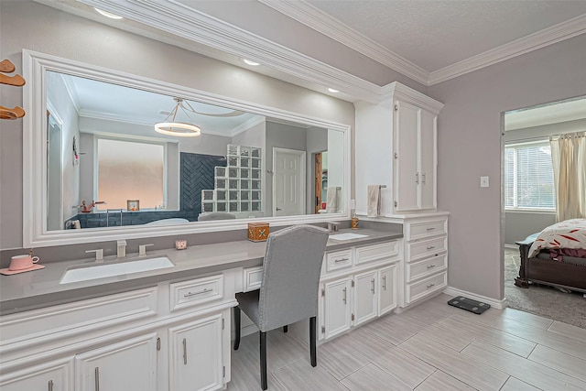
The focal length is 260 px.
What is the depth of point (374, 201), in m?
2.773
